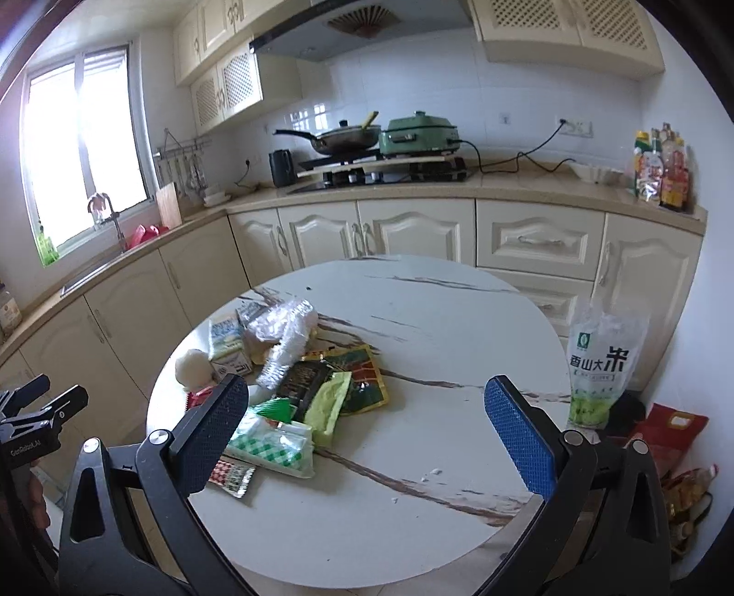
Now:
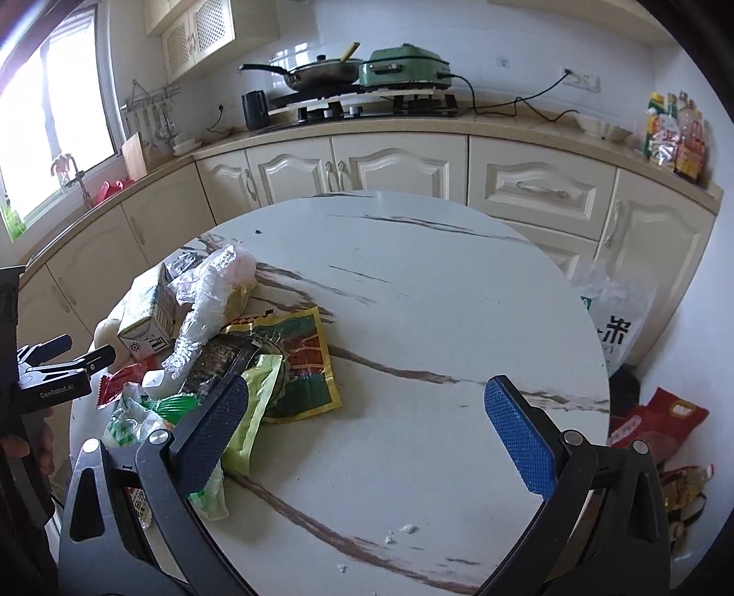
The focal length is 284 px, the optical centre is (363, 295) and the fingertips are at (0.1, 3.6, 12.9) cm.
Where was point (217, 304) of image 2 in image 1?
[302, 339]
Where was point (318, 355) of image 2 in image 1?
[373, 372]
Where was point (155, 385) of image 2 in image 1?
[253, 394]
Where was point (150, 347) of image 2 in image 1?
[235, 371]
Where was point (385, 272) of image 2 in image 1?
[414, 320]
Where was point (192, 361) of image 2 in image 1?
[283, 378]
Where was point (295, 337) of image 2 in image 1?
[354, 363]
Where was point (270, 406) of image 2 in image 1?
[343, 404]
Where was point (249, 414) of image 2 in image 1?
[330, 408]
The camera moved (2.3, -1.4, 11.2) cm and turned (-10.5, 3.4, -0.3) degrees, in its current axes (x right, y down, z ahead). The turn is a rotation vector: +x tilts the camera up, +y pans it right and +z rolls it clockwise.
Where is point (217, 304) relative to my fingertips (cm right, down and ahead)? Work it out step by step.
Match in image 1: (302, 339)
Lens distortion: too large to triangulate
Depth ≈ 19.3 cm
Right of the camera ≈ -11.0 cm
Down from the camera ≈ 0.7 cm
Offset = (right, down, depth) - fingertips = (-11.0, 0.7, 19.3) - (0.1, 3.6, 12.9) = (-11.1, -2.9, 6.4) cm
Between the fingers? no
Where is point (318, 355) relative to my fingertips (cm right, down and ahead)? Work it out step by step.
Match in image 1: (373, 372)
Lens distortion: small
With the camera's turn undone = (373, 372) rotated by (10.5, -3.4, 0.3) degrees = (356, 318)
Shift in x = 356 - 318 = 38 px
Pixels from centre = 356 - 363 = -7 px
Depth = (focal length · move right - pixels from centre · move ahead) / shift = (284 · 2.3 - (-7) · 11.2) / 38 = (653.2 - (-78.4)) / 38 = 731.6 / 38 = 19.3 cm
Right of the camera ≈ -3.1 cm
Down from the camera ≈ 4.2 cm
Offset = (right, down, depth) - fingertips = (-3.1, 4.2, 19.3) - (0.1, 3.6, 12.9) = (-3.2, 0.6, 6.4) cm
Between the fingers? no
